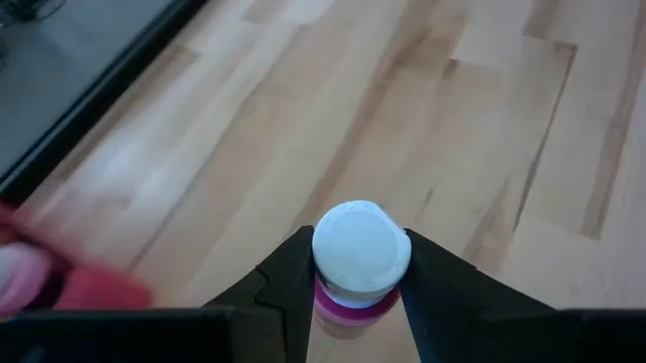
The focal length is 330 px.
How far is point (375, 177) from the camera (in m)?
0.235
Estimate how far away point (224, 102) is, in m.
0.293
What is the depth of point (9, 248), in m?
0.166
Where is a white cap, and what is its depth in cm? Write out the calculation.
Location: (359, 241)
Edge pixels: (313, 247), (410, 247)
Apparent span = 410 - 313 = 97 px
Real span ≈ 2.7 cm
Depth = focal length · real span / apparent span = 330 · 2.7 / 97 = 9.2 cm
